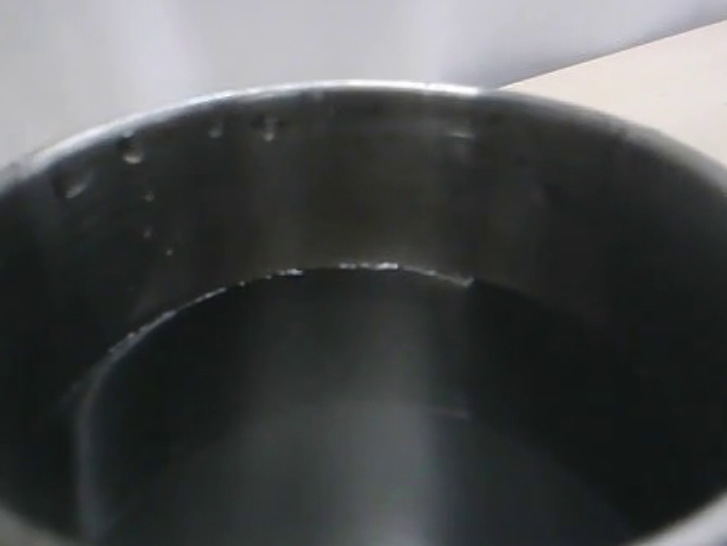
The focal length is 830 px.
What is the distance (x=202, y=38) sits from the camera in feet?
1.325

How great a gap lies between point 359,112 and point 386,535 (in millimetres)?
64

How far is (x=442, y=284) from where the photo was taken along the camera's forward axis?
0.137 m

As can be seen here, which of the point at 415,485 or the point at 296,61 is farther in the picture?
the point at 296,61

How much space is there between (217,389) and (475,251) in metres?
0.046

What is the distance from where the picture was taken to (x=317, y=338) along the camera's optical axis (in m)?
0.137

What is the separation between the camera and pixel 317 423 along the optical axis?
135 mm

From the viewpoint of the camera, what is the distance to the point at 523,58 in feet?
1.784

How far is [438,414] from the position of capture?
0.446 feet

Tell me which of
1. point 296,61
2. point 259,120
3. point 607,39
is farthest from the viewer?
point 607,39

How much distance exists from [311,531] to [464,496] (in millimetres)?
24

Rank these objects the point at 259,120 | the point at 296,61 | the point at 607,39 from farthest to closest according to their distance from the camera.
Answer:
the point at 607,39 → the point at 296,61 → the point at 259,120

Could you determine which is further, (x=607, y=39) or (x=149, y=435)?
(x=607, y=39)

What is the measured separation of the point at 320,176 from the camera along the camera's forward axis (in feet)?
0.423

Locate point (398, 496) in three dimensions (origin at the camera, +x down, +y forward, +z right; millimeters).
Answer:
(35, 131, 5)

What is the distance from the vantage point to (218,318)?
0.437ft

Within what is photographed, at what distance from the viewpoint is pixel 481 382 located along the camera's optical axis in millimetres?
135

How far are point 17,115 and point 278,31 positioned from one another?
0.135 meters

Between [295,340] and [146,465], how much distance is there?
0.030 meters

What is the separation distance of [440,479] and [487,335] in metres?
0.024

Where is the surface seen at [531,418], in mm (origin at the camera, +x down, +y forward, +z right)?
(23, 131, 26)

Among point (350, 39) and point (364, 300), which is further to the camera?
point (350, 39)

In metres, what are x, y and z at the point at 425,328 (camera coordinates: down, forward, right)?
(0.009, 0.137, 0.010)
